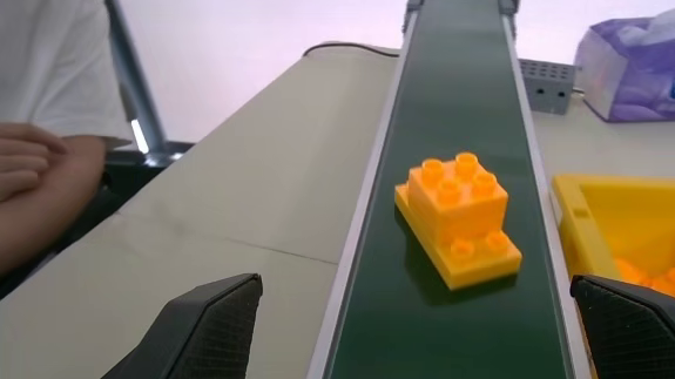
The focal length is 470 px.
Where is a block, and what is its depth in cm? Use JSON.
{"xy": [458, 214], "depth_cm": 17.9}
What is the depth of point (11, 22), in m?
0.543
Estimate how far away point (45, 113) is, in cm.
60.4
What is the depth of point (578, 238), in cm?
19.8
